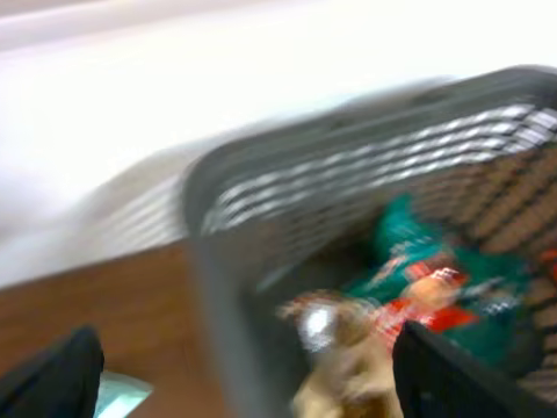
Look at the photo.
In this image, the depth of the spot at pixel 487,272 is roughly 18.7in.
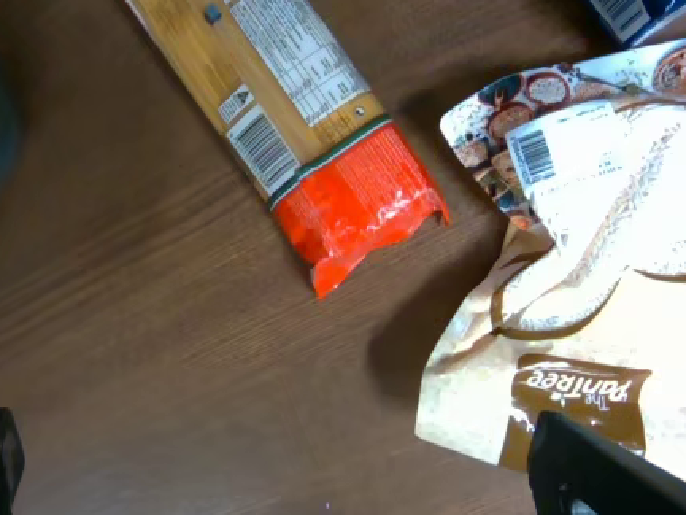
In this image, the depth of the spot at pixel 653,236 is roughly 10.9in.
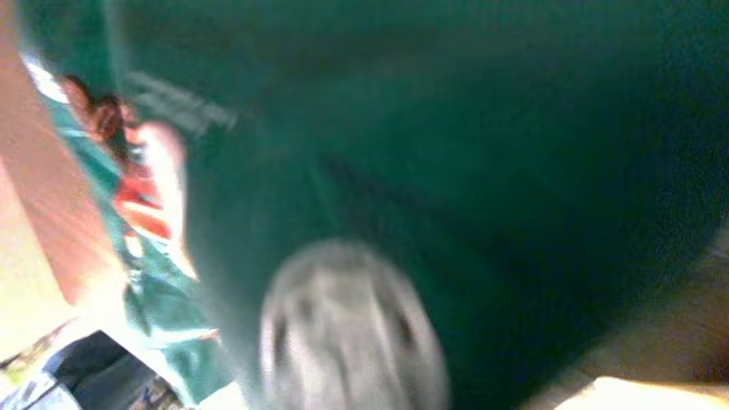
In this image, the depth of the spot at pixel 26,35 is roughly 9.2in.
